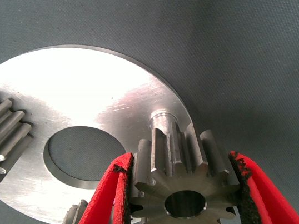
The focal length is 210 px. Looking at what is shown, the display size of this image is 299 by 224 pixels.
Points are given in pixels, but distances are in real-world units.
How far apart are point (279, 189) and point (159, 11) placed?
161 millimetres

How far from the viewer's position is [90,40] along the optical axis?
109 millimetres

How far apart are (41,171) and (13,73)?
0.065m

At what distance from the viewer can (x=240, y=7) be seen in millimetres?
101

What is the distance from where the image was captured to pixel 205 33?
0.351 feet

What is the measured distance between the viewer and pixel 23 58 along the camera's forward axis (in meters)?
0.106

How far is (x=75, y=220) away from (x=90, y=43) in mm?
109

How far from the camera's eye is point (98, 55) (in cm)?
10.6

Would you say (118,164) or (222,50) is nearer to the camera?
(118,164)

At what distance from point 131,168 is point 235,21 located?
87mm

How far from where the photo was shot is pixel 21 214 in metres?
0.173

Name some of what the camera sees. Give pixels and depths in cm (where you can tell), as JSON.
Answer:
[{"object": "bare peg", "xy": [162, 120], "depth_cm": 11.7}, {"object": "smaller gear", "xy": [182, 193]}, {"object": "plate", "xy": [86, 98], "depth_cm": 11.6}]

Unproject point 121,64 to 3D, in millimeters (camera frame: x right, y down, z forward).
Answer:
(-14, -24, 108)

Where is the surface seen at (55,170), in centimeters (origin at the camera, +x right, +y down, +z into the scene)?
(-6.3, 3.9, 14.7)

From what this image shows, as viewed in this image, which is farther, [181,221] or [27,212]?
[27,212]

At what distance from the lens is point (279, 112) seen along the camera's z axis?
0.430 feet

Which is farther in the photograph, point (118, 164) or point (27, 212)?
point (27, 212)

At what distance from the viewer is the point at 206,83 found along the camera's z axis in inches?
4.75
